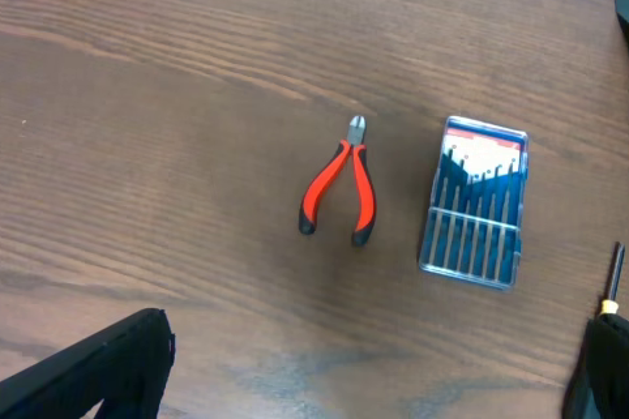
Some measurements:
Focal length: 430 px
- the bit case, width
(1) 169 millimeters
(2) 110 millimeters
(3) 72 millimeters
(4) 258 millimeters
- (3)
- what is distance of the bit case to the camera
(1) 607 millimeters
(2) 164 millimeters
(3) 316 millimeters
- (3)
